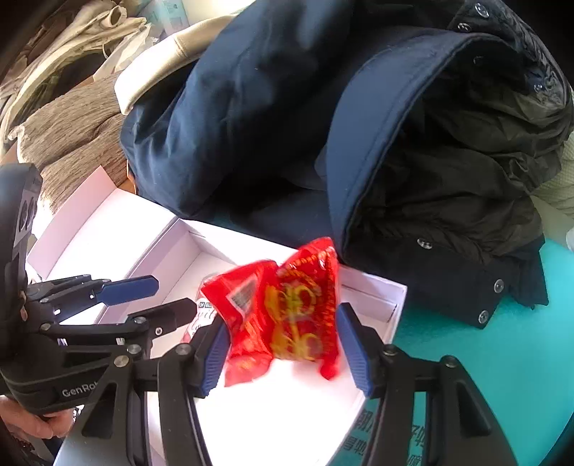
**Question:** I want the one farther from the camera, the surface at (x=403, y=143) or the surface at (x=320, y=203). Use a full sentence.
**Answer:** Of the pair the surface at (x=403, y=143) and the surface at (x=320, y=203), the one farther out is the surface at (x=320, y=203).

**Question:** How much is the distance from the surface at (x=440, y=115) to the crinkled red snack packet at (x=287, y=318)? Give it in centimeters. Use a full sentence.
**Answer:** The direct distance between the surface at (x=440, y=115) and the crinkled red snack packet at (x=287, y=318) works out to 17.0cm.

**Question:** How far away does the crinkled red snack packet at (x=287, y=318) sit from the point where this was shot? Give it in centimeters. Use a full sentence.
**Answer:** In this image, the depth of the crinkled red snack packet at (x=287, y=318) is roughly 12.2cm.

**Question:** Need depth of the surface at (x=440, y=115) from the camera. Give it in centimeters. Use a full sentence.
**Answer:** Looking through the camera, the surface at (x=440, y=115) is about 10.2cm away.

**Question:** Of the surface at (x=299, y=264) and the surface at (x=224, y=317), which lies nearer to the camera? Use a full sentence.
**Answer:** Between the surface at (x=299, y=264) and the surface at (x=224, y=317), the one more in the foreground is the surface at (x=224, y=317).

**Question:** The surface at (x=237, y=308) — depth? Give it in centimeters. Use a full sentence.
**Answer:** From where the picture was taken, the surface at (x=237, y=308) is about 10.9cm away.

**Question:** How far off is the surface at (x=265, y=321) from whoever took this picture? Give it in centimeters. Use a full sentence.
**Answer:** Seen from the camera, the surface at (x=265, y=321) lies at a depth of 11.7cm.

